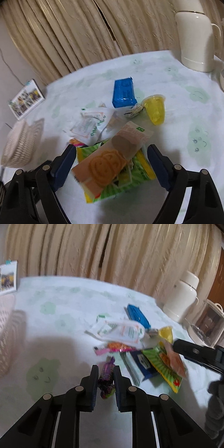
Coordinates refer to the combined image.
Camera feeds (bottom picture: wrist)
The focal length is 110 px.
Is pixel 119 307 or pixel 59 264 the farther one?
pixel 59 264

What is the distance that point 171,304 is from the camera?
410mm

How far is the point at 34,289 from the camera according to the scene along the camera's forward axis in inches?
12.06

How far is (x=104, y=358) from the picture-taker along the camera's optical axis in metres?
0.170

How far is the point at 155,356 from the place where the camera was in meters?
0.163

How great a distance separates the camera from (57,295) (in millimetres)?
296

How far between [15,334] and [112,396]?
20.9 cm

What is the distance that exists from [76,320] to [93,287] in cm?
24.8

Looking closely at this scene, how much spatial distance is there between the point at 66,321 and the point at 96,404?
17.6cm

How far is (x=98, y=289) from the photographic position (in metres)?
0.412

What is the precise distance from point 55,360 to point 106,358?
81mm

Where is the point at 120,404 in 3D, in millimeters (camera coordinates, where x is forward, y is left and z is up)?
(64, -7, -49)

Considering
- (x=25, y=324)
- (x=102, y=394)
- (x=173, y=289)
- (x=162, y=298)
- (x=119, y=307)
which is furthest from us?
(x=162, y=298)

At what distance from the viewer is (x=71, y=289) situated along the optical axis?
359 millimetres

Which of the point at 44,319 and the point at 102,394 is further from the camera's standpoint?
the point at 44,319

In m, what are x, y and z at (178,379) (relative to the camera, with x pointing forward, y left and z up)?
(0.132, -0.106, -0.067)

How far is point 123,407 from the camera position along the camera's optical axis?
0.205ft
